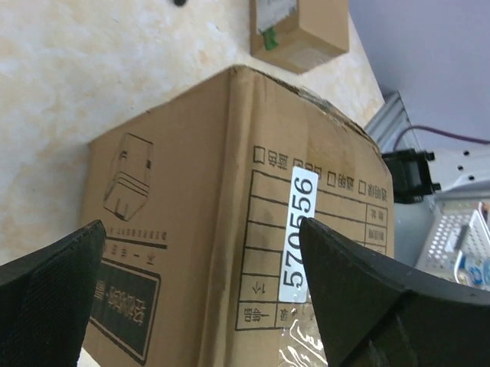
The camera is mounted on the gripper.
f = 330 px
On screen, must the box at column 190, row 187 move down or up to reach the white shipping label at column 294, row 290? down
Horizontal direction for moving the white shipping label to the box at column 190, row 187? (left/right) left
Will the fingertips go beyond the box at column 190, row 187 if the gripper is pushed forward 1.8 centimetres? No
